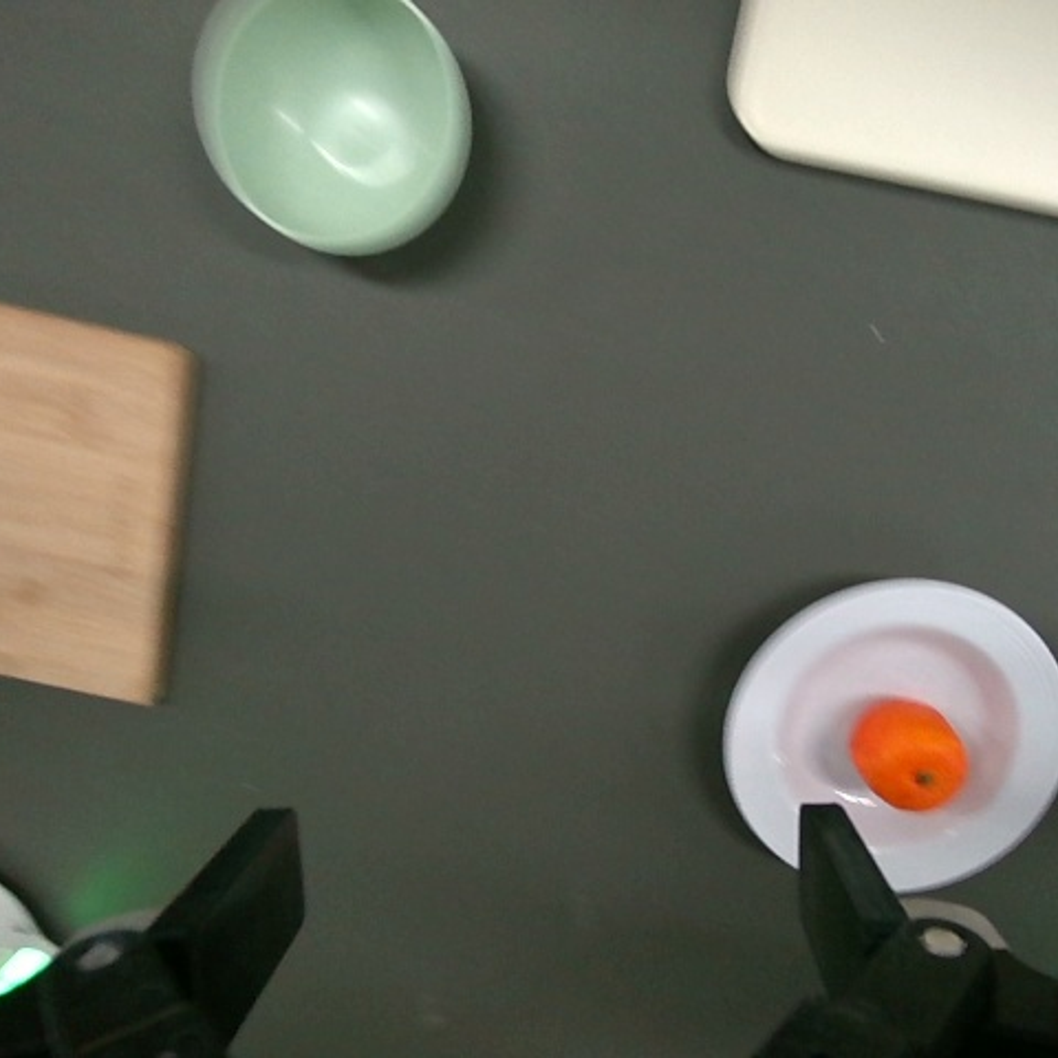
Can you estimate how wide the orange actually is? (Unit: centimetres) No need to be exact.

8

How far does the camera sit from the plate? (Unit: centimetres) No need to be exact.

55

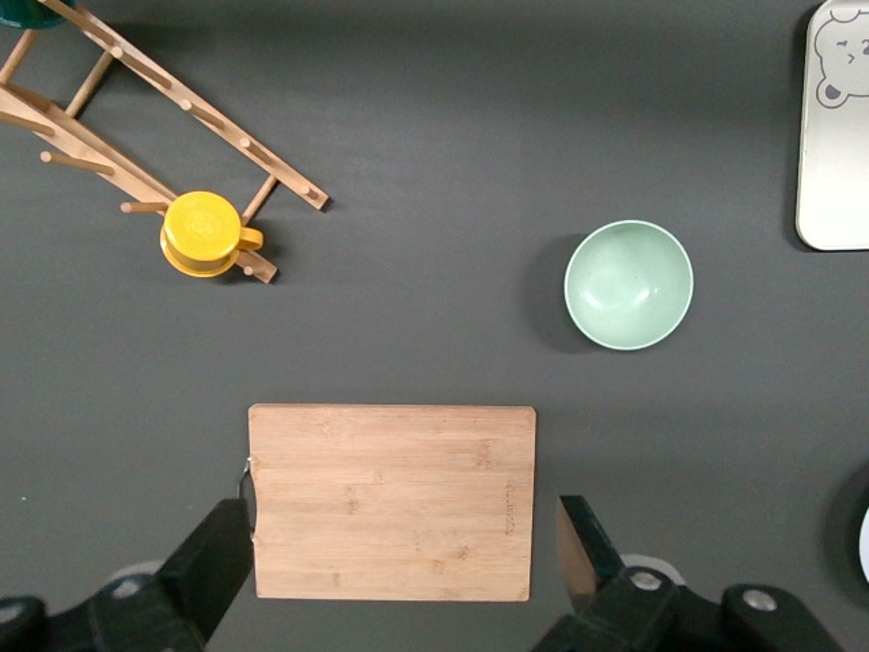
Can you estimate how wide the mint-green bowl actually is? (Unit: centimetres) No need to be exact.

13

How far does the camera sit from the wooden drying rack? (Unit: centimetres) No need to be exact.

53

